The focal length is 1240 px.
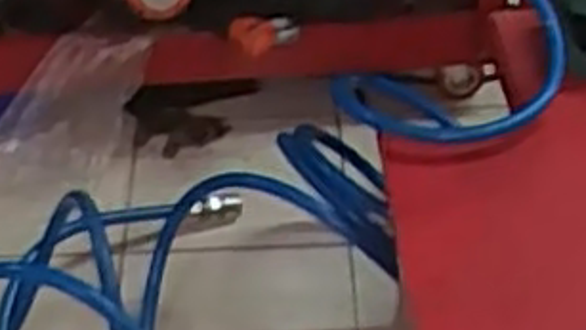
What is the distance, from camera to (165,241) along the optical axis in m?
1.10

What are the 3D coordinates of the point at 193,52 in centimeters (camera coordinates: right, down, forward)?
(-9.1, -10.4, 114.8)

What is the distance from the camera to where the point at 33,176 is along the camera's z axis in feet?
3.79

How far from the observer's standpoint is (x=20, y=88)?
1.15 m

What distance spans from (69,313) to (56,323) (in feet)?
0.04

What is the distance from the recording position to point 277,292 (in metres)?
1.05

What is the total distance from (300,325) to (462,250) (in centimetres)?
22.4

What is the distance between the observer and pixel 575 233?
858 mm

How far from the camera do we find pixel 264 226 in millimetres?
1124

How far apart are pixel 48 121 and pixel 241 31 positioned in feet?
0.69

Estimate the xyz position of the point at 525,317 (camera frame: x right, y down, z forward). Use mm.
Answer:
(147, 96, 785)

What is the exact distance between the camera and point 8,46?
3.823 feet

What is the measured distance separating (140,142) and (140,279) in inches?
6.05

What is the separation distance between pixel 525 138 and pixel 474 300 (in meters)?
0.17

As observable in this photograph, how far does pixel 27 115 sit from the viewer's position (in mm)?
1174

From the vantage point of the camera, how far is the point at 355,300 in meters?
1.04

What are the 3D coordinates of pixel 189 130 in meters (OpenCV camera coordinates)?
(-0.103, -0.034, 1.244)
